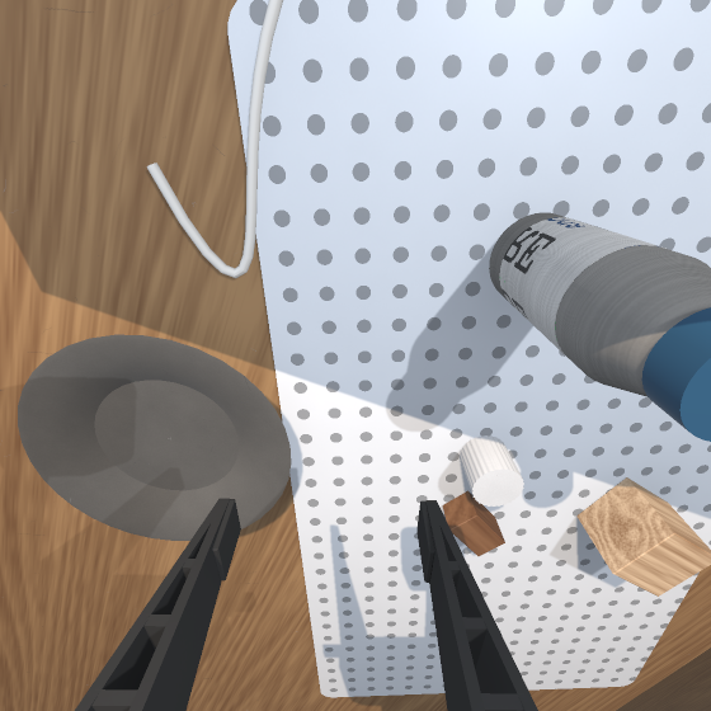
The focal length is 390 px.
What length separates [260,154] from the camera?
0.541ft

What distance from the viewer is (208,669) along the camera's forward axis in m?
0.359

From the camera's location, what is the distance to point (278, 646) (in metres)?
0.344

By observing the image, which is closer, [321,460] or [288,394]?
[288,394]

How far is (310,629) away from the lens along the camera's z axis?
33.2cm

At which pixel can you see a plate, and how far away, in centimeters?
(152, 434), 22.6 centimeters

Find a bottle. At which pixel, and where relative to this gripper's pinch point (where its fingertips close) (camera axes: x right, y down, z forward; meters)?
[615,309], offset (0.078, -0.061, -0.013)

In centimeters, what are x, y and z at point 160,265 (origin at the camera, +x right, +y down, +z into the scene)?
(-9.3, -4.3, 18.8)

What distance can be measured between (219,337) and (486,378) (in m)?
0.146

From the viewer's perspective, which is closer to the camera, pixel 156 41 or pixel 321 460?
pixel 156 41

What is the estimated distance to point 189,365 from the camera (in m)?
0.196

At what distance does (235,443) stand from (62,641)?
0.280m

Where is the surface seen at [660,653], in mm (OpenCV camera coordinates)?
(279, 272, 361)

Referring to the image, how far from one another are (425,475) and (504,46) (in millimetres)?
218

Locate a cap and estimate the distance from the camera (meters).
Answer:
(490,471), 0.212 meters

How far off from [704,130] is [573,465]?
0.184m

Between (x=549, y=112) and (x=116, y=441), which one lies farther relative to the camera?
(x=116, y=441)

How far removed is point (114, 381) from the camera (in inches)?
8.14

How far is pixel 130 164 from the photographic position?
0.550ft

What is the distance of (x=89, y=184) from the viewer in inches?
6.73

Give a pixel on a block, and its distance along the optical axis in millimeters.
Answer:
(472,523), 243 millimeters
